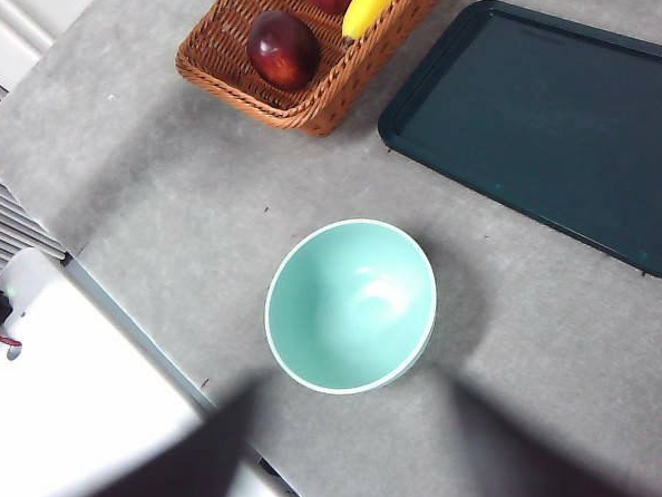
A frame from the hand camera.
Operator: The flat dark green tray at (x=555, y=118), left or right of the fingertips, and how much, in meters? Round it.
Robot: 0.15 m right
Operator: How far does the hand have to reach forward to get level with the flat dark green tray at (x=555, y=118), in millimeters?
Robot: 294 mm
